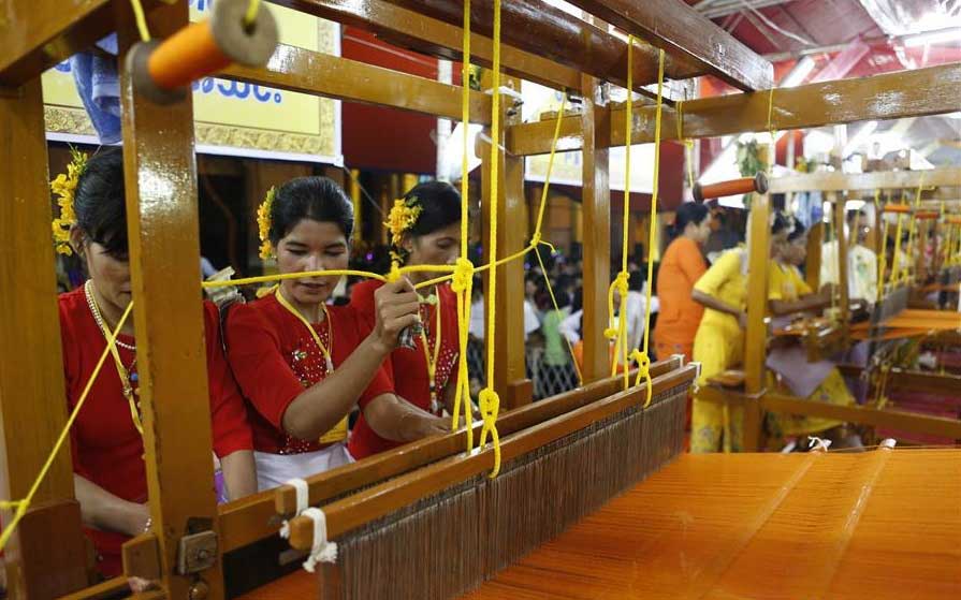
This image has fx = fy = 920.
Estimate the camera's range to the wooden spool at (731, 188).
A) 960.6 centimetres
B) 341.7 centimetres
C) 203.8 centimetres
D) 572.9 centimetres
C
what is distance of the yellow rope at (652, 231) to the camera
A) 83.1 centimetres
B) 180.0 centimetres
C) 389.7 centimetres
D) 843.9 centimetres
B
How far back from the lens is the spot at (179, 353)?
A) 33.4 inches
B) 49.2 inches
B
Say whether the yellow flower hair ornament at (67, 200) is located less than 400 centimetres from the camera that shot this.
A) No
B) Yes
B
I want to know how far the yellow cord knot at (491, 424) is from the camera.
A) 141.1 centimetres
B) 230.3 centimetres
A
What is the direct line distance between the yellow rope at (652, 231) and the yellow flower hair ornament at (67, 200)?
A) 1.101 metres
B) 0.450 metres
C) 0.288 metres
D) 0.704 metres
A
